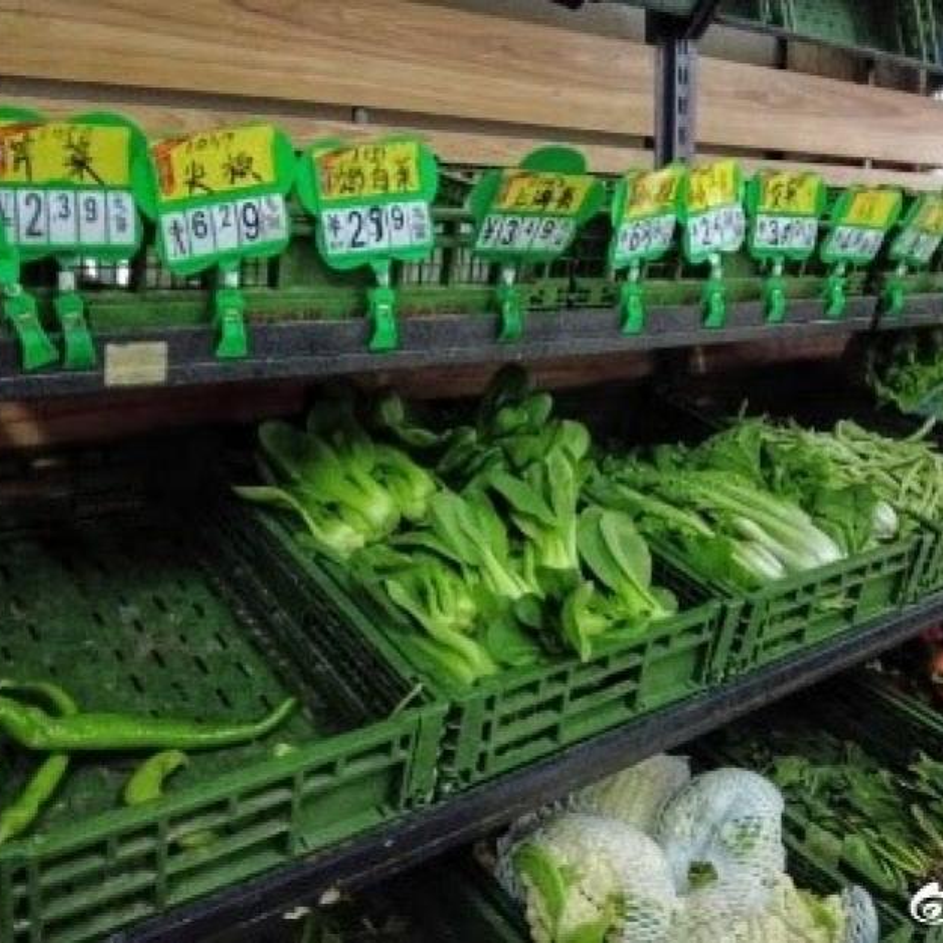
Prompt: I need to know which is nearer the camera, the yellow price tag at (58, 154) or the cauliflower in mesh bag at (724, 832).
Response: yellow price tag

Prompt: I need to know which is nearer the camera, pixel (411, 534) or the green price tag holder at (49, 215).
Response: green price tag holder at (49, 215)

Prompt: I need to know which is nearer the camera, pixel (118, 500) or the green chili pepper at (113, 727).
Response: green chili pepper at (113, 727)

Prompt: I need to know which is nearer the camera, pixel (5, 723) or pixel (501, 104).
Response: pixel (5, 723)

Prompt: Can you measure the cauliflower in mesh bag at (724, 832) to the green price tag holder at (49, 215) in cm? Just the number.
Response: 78.1

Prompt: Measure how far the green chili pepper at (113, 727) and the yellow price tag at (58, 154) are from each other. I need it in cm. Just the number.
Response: 35.7

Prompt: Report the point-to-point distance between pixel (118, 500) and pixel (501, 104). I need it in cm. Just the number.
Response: 59.7

